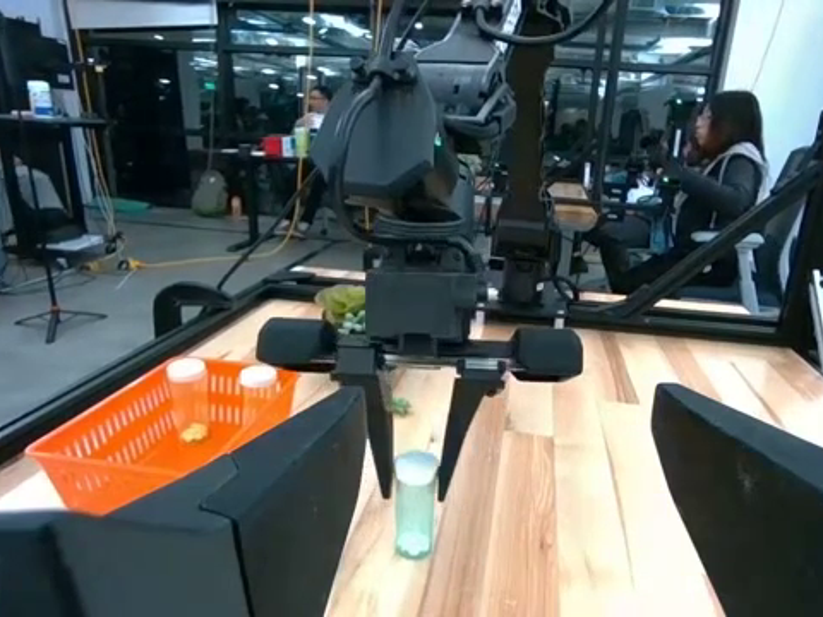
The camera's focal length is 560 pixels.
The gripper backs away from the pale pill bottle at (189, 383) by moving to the right.
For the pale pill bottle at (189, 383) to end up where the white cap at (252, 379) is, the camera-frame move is 5.0 centimeters right, 0.3 centimeters up and 0.4 centimeters back.
